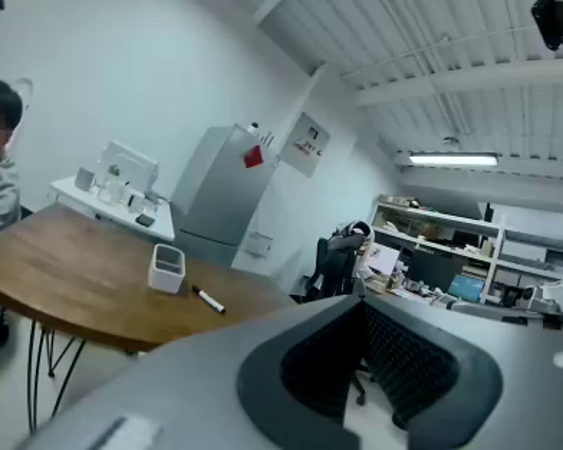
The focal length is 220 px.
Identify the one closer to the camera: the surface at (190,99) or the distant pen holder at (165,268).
the distant pen holder at (165,268)

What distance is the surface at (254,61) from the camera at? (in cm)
196.0 cm

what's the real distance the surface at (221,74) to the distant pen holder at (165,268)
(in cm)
198.0 cm

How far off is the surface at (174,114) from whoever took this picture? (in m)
1.805 m

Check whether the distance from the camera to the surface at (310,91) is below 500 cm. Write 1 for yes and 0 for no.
1

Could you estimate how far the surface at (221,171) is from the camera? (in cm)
158.5 cm

